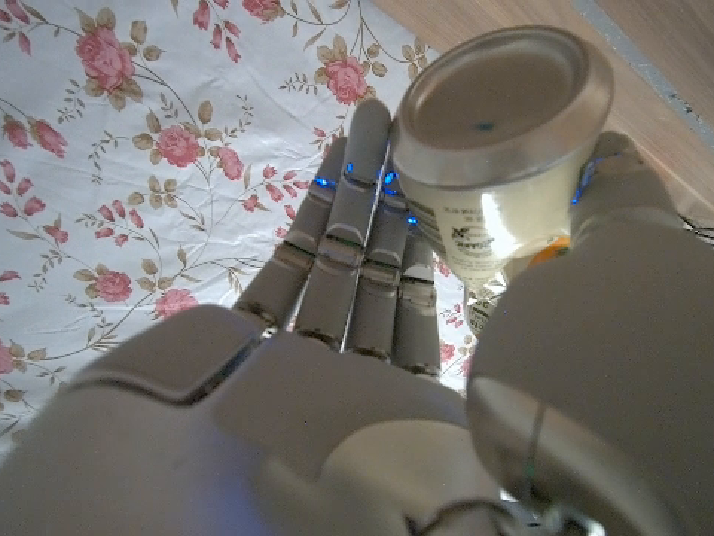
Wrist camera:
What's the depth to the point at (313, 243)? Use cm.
Roughly 11.0 cm
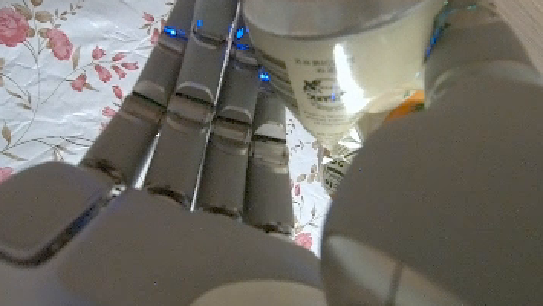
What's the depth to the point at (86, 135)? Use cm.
Roughly 52.4 cm
